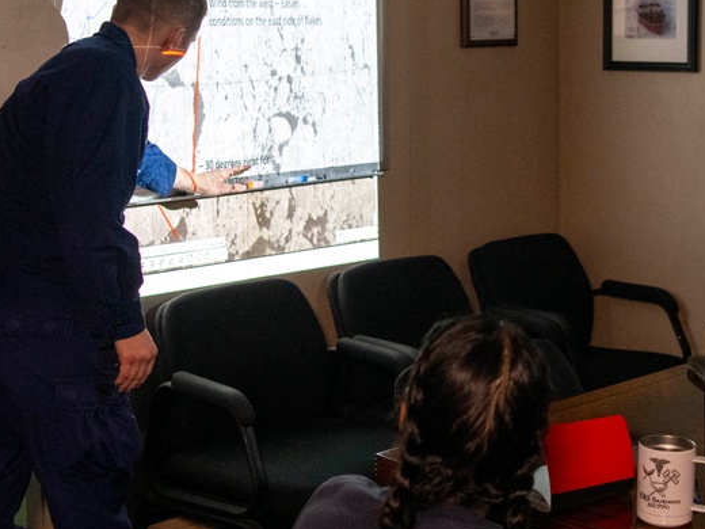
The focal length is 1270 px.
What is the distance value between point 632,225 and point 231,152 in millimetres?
1660

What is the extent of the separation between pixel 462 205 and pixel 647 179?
0.70 metres

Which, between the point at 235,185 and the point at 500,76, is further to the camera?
the point at 500,76

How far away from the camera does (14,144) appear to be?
279cm

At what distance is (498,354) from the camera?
163 centimetres

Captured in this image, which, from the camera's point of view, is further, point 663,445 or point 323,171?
point 323,171

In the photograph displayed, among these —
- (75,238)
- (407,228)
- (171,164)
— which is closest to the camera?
(75,238)

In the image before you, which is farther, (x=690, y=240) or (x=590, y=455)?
(x=690, y=240)

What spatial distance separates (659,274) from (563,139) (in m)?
0.64

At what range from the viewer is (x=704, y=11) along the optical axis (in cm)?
430

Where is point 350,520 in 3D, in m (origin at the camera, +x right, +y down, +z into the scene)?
(0.00, 0.32, 1.61)

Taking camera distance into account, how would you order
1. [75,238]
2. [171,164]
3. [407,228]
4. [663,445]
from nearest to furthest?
[663,445] → [75,238] → [171,164] → [407,228]

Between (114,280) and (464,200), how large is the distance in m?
1.97

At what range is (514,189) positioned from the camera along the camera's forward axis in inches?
183

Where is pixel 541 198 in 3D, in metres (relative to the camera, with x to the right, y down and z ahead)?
(0.71, -0.25, 4.77)

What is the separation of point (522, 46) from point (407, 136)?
0.68 m

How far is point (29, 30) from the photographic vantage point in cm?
334

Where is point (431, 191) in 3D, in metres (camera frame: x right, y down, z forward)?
(0.27, -0.25, 4.36)

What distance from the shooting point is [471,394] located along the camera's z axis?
1.61 m

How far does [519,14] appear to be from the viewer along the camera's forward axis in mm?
4576

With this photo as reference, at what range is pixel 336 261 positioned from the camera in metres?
4.10

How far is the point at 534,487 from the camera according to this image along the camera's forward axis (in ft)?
6.99

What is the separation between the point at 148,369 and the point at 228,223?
3.24 feet
